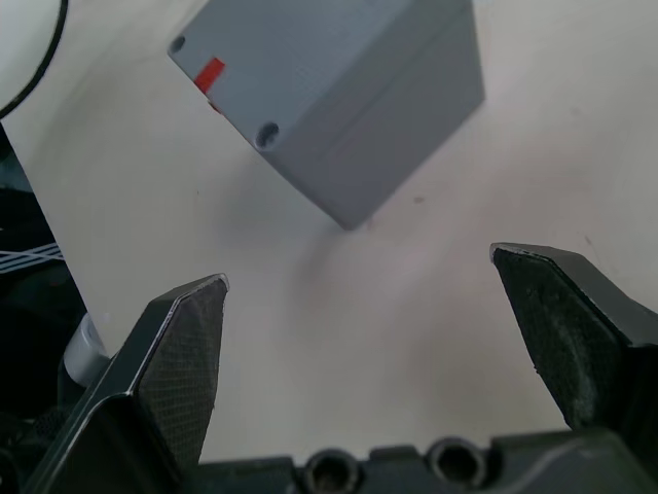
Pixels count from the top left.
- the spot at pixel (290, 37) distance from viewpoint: 10.9cm
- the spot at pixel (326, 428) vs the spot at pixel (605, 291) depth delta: 5.6cm
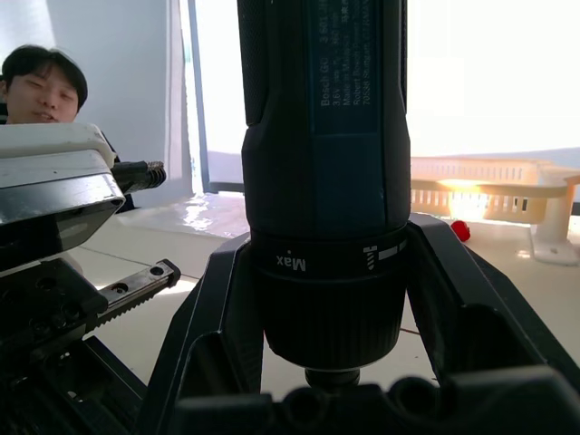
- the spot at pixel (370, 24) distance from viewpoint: 6.2cm
